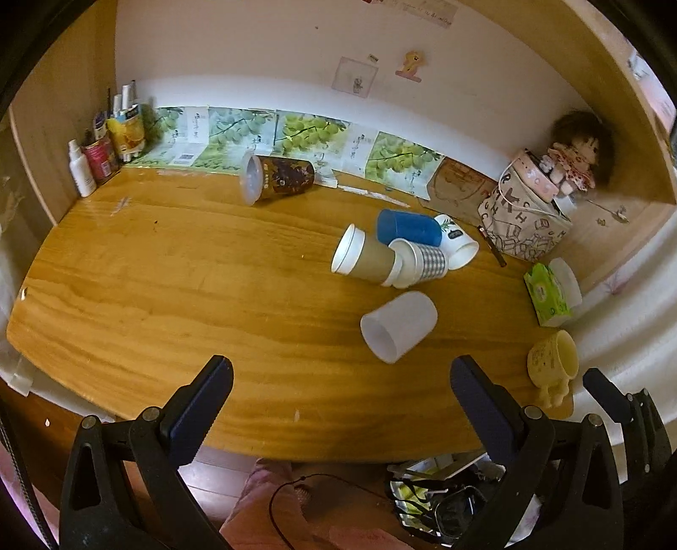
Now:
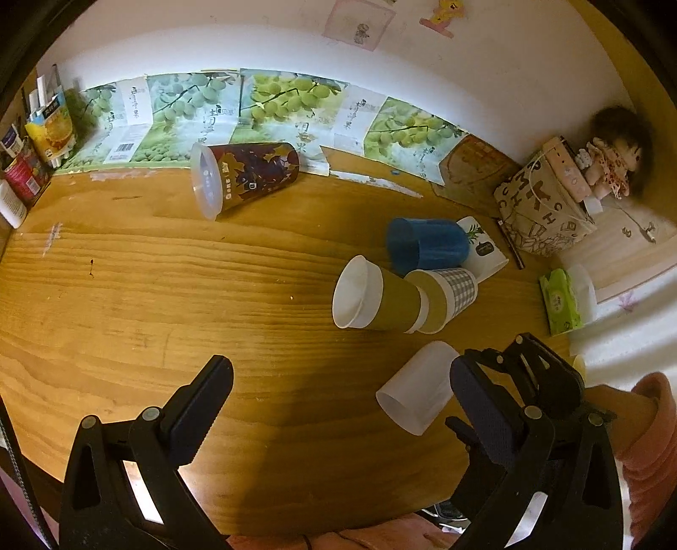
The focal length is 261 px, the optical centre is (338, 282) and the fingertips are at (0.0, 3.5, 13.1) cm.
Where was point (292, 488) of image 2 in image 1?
[283, 401]
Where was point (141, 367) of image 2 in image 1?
[182, 289]
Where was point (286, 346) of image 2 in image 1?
[295, 285]
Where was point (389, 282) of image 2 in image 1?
[370, 240]
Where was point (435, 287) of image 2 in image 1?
[409, 253]
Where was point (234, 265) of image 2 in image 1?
[264, 233]
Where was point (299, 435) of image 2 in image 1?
[296, 352]
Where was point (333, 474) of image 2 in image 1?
[321, 395]
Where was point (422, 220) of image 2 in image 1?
[402, 211]
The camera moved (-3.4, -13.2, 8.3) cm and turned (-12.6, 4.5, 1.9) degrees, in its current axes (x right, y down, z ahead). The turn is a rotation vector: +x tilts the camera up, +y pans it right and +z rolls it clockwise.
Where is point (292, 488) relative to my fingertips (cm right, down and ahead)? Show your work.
In image 1: (283, 401)
Lens distortion: too large to triangulate
Estimated depth ≈ 19.8 cm
Right of the camera ≈ -4.7 cm
Down from the camera ≈ 20.6 cm
Offset = (right, down, depth) - fingertips = (-4.7, 20.6, 19.8) - (0.0, 3.5, 13.1) = (-4.7, 17.1, 6.7) cm
Would closing now pinch that exact spot? no
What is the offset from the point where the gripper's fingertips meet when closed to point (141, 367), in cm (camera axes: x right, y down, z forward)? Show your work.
In image 1: (182, 289)
Lens distortion: too large to triangulate
Estimated depth ≈ 19.3 cm
Right of the camera ≈ -19.5 cm
Down from the camera ≈ 8.4 cm
Offset = (right, down, depth) - fingertips = (-19.5, 8.4, 19.3) - (0.0, 3.5, 13.1) = (-19.5, 4.9, 6.2) cm
Would closing now pinch that exact spot? no
